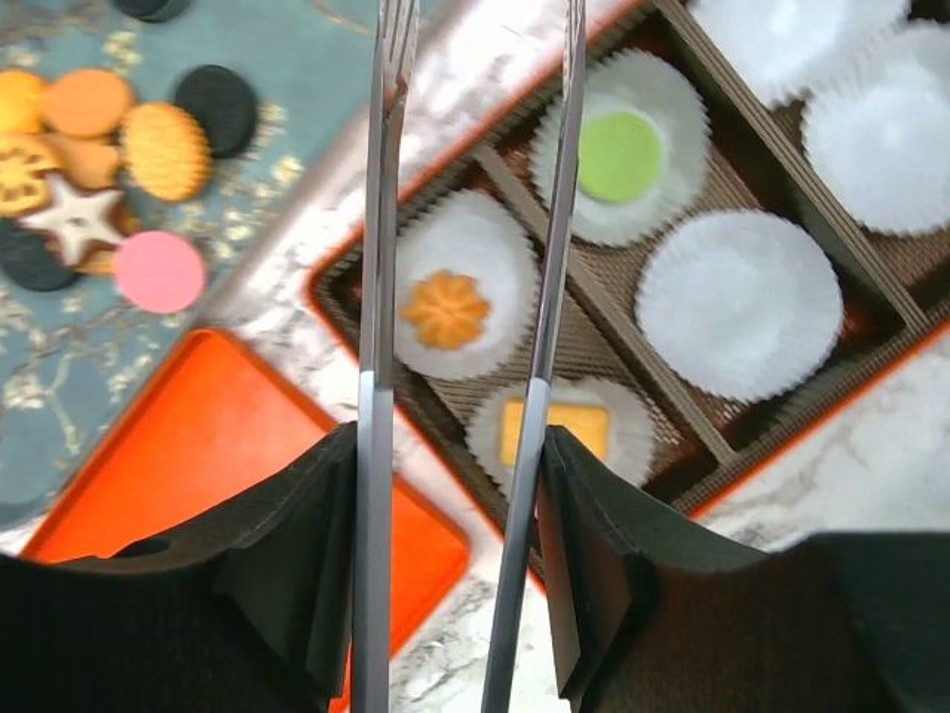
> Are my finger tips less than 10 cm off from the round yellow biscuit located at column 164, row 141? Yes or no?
No
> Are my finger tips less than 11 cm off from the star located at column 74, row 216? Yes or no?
No
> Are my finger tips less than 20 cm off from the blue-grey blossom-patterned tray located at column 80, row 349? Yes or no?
No
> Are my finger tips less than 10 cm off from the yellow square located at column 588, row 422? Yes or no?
No
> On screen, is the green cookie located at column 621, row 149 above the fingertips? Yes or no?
Yes
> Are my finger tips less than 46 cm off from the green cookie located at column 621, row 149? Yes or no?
Yes
